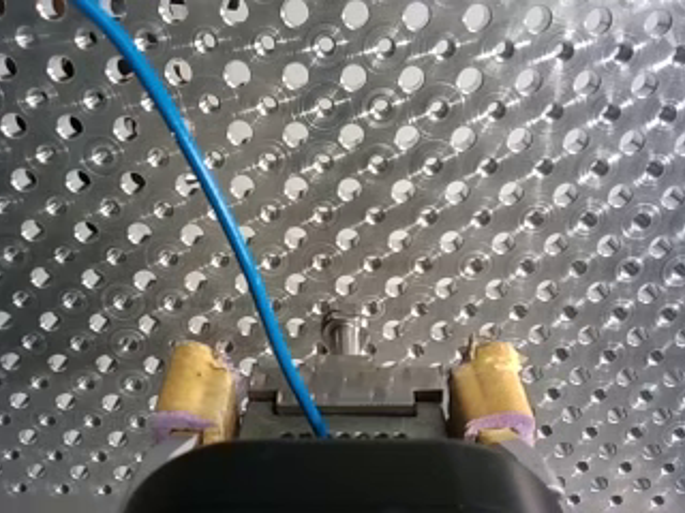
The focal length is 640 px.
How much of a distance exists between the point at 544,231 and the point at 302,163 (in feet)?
0.31

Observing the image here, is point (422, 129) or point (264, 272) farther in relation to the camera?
point (264, 272)

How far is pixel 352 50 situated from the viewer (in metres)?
0.22

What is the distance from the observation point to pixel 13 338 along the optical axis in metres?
0.27

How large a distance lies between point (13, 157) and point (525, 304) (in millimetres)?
202

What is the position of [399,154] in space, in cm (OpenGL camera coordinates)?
(2.0, 3.7, -23.4)

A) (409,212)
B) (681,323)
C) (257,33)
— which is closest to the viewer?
(257,33)

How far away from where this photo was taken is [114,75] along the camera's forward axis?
0.22m

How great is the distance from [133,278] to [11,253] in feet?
0.15

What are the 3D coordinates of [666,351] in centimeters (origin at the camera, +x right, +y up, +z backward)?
(13.5, -4.0, -27.0)

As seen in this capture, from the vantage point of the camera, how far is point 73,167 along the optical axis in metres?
0.24

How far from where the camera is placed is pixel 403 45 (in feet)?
0.72

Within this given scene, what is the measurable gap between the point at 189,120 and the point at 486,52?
0.345 feet

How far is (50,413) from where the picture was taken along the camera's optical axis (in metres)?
0.28

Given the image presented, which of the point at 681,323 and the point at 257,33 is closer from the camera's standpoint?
the point at 257,33

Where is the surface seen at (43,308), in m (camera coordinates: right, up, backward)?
(-0.120, -0.021, -0.259)

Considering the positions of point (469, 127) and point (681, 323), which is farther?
point (681, 323)

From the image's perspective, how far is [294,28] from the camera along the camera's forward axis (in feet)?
0.71

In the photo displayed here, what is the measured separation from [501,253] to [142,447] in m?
0.18

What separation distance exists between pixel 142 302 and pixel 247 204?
6.1 centimetres

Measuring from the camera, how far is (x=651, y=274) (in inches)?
10.04

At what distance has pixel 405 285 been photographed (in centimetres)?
25.6

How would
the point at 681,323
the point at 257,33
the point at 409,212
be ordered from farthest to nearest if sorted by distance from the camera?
1. the point at 681,323
2. the point at 409,212
3. the point at 257,33
